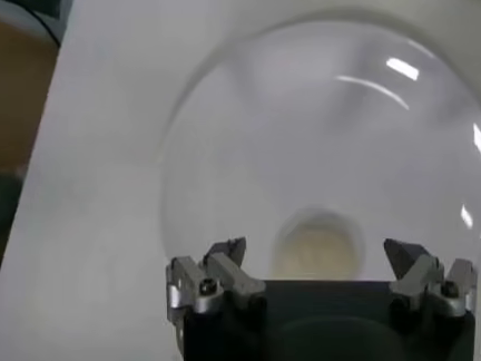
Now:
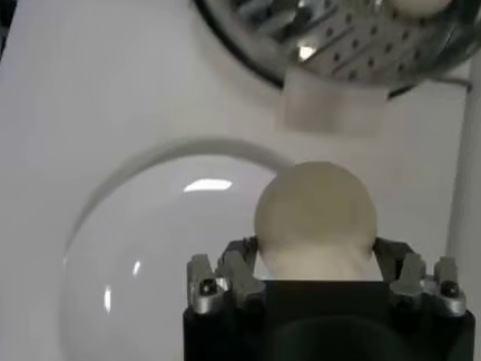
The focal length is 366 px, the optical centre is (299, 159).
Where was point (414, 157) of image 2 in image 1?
out of view
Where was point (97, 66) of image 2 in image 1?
out of view
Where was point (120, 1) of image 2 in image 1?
out of view
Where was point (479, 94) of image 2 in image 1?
out of view
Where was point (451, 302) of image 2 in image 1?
on the gripper
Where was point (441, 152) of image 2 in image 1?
out of view
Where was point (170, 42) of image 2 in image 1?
out of view
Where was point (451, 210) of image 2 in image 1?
out of view
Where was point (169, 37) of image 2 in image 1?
out of view
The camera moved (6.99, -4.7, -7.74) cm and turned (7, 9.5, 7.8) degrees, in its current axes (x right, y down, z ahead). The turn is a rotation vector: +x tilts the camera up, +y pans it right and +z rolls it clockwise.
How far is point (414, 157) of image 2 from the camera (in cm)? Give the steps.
Same point in image 1: out of view, so can't triangulate
Depth ≈ 49.3 cm
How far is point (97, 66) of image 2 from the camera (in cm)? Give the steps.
Same point in image 1: out of view, so can't triangulate
Depth ≈ 40.1 cm
